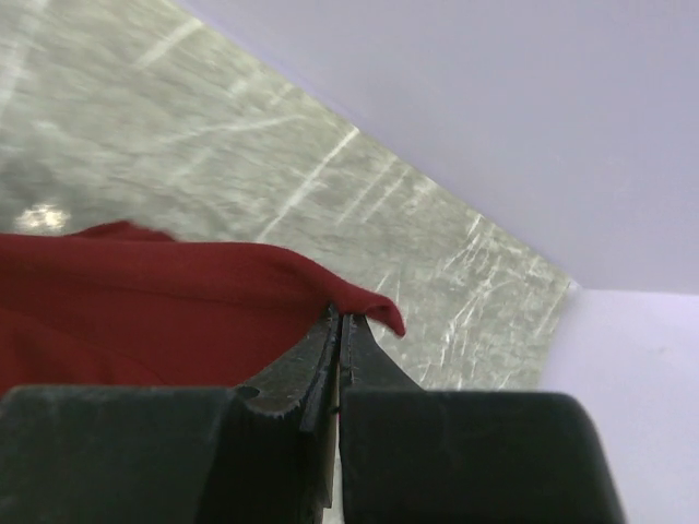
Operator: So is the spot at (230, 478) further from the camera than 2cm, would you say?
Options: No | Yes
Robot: Yes
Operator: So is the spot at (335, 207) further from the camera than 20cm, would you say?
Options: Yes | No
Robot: Yes
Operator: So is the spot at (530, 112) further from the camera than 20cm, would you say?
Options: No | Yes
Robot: Yes
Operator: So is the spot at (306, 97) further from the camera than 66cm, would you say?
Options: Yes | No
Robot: No
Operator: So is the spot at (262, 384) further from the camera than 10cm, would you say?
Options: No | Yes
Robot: No
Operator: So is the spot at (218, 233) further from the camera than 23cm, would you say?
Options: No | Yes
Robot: Yes
